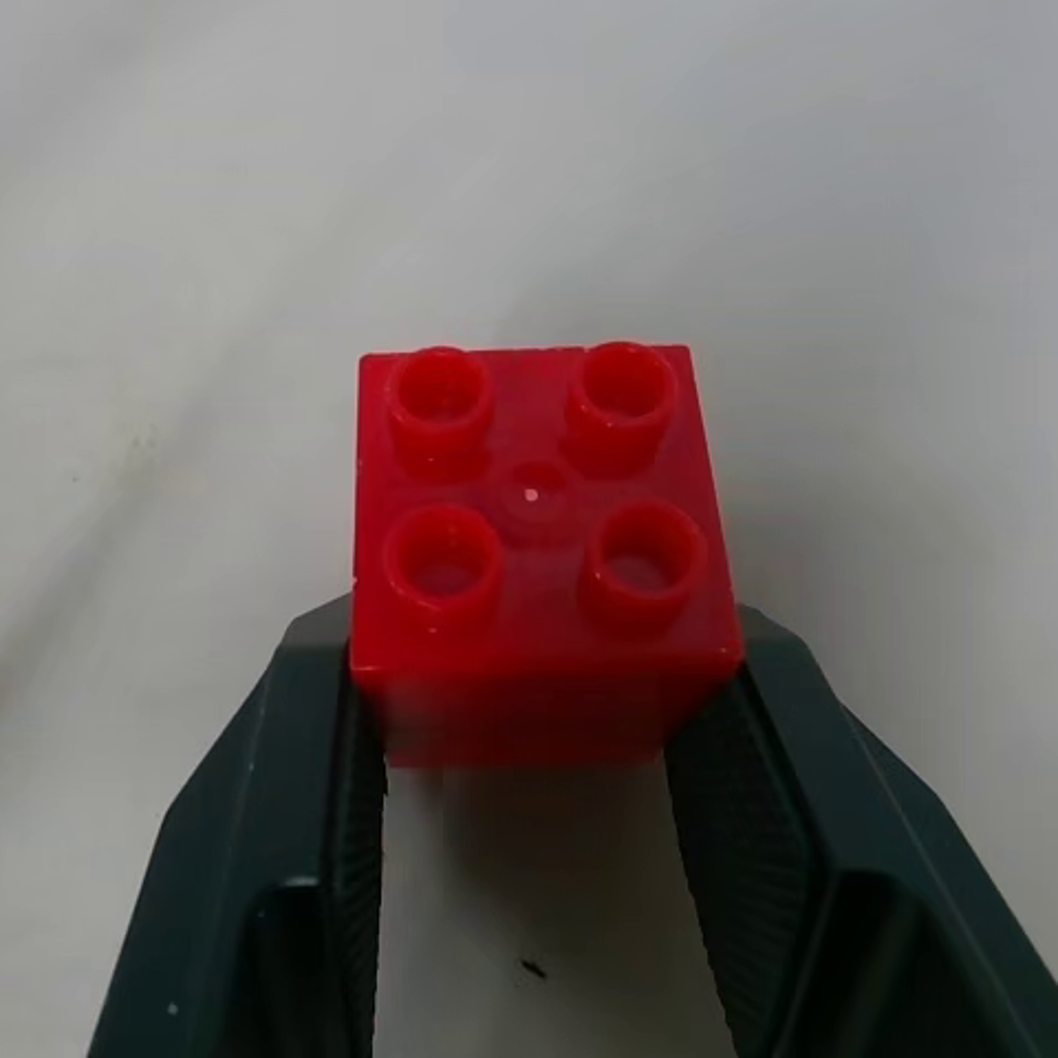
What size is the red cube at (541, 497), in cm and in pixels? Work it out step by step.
True size ≈ 4.0 cm
Edge pixels: (538, 349), (549, 763)
Size in pixels = √((549 - 538)² + (763 - 349)²) = 414 px
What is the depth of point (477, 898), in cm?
8.8
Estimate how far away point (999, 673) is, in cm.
9.7
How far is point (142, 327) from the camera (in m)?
0.13
